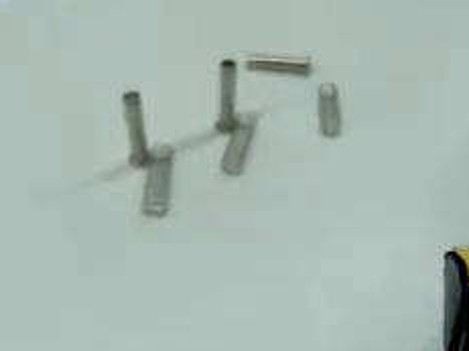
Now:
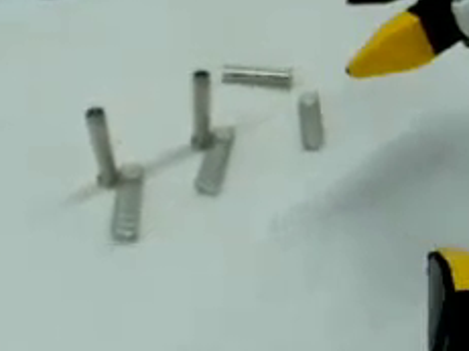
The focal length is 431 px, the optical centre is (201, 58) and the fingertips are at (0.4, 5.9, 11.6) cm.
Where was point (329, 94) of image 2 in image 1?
[346, 84]
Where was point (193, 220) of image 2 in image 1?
[218, 199]
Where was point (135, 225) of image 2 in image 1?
[164, 203]
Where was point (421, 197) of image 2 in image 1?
[431, 184]
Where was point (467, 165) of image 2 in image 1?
out of view
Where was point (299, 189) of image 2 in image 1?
[317, 173]
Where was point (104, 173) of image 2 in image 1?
[136, 153]
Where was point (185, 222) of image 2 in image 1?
[211, 201]
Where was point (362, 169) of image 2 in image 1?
[377, 156]
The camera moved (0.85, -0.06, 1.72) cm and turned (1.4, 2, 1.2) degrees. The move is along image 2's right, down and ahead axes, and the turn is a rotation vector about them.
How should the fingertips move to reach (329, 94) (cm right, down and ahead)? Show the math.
Same point in image 1: (346, 84)
Lens distortion: small
With the camera's turn undone = (346, 84) rotated by (-1.4, -2, -1.2) degrees = (330, 91)
Disparity in y = 91 - 94 = -3 px, too small to triangulate
Depth by eye ≈ 34.6 cm
Right of the camera ≈ 10.7 cm
Down from the camera ≈ 3.0 cm
From the fingertips = (right, down, depth) - fingertips = (10.7, 3.0, 34.6) - (0.4, 5.9, 11.6) = (10.3, -2.9, 23.0) cm
Between the fingers? no
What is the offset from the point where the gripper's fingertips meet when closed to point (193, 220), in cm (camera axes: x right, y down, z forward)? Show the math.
Same point in image 1: (218, 199)
Lens distortion: too large to triangulate
Depth by eye ≈ 24.5 cm
Right of the camera ≈ -0.4 cm
Down from the camera ≈ 9.6 cm
From the fingertips = (right, down, depth) - fingertips = (-0.4, 9.6, 24.5) - (0.4, 5.9, 11.6) = (-0.8, 3.7, 12.9) cm
Between the fingers? no
